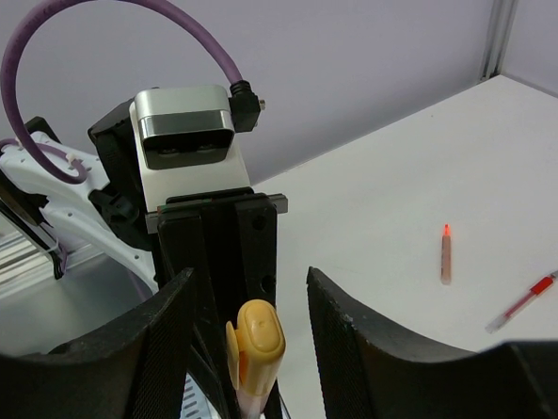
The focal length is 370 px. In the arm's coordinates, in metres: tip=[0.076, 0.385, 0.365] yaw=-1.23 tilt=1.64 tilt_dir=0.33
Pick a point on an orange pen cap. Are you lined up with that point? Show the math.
Orange pen cap: pixel (261, 353)
Where the gripper would land if it went straight down: below the image
Gap right in the image ≈ 0.004 m
Gap up in the image ≈ -0.036 m (measured in the arm's xy plane; from this camera angle, the point appears above the landing spot)
Image right, in the arm's axes = (cos(yaw), sin(yaw)) = (cos(-1.23), sin(-1.23)) = (0.334, -0.942)
Image up, in the arm's axes = (-sin(yaw), cos(yaw)) = (0.942, 0.334)
Move = gap right * image right + gap up * image up = 0.004 * (0.334, -0.942) + (-0.036) * (0.942, 0.334) = (-0.033, -0.016) m
Goal = tip + move = (0.076, 0.385) + (-0.033, -0.016) = (0.043, 0.369) m
Distance to move = sqrt((-0.033)^2 + (-0.016)^2) = 0.037 m
Lined up (within 0.02 m)? 0.037 >= 0.02, so no
